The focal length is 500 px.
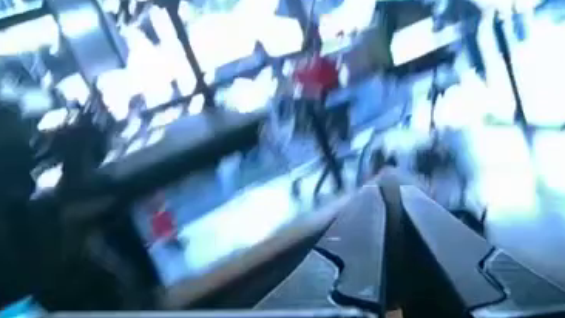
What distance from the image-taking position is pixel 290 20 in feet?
11.443

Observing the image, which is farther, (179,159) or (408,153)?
(408,153)

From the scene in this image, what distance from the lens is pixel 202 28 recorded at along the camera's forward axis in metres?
3.358

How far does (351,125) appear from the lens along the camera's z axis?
141.17 inches

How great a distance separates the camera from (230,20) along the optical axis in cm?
339.2

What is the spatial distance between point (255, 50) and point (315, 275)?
3475mm

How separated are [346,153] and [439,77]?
1055mm

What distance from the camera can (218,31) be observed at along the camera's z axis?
3.385 m

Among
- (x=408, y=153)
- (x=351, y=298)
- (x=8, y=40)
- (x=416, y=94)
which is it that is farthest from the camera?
(x=416, y=94)

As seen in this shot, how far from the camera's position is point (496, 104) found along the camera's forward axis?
3.656 meters

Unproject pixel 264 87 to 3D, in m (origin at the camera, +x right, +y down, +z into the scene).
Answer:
(-0.112, -0.498, 3.495)

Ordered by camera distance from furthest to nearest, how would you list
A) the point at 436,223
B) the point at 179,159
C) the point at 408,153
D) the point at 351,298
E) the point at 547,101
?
1. the point at 547,101
2. the point at 408,153
3. the point at 179,159
4. the point at 436,223
5. the point at 351,298

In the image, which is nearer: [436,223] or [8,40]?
[436,223]

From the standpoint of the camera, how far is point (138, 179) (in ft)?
3.491

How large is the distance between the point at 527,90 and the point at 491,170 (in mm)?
1110

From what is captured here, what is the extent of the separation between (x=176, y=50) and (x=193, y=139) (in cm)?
236.4

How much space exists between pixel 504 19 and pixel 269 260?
360.4cm

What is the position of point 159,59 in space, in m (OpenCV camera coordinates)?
(-0.777, -0.645, 3.318)

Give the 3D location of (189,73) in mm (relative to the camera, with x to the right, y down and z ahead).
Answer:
(-601, -567, 3375)

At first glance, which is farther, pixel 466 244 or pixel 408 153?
pixel 408 153

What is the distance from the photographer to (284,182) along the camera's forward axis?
11.588 feet

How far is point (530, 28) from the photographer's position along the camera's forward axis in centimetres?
384.6

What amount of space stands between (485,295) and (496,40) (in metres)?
4.040
